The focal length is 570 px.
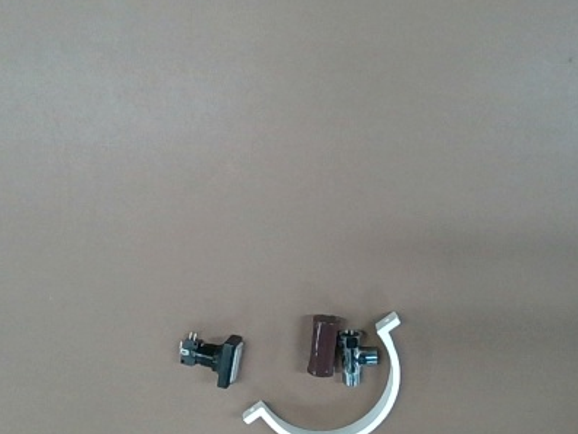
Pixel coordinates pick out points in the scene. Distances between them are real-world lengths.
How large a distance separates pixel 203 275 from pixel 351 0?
313mm

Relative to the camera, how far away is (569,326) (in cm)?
60.2

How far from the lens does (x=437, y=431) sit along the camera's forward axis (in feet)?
2.011

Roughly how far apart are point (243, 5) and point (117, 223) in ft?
0.835

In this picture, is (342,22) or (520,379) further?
(520,379)

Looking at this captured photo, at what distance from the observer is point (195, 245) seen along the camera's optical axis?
0.592 m

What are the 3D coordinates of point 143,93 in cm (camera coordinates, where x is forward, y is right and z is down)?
(57.6, -14.7, -12.3)

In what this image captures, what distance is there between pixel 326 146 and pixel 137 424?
37.0 cm

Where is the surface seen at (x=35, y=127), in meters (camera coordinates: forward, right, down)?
(0.579, -0.261, -0.092)

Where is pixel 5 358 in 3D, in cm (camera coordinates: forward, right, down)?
(60.4, -31.6, 15.8)

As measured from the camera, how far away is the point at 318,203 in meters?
0.588

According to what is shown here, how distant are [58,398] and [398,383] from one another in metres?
0.375

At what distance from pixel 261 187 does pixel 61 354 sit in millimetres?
288

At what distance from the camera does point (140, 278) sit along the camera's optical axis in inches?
23.44

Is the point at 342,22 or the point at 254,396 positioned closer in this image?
the point at 342,22

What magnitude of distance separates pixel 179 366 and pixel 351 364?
18.7 centimetres

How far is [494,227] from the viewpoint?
1.938 ft

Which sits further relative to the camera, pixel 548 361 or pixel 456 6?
pixel 548 361

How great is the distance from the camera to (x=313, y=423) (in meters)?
0.612

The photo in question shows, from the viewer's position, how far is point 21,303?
59.8 centimetres

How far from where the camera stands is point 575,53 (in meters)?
0.574
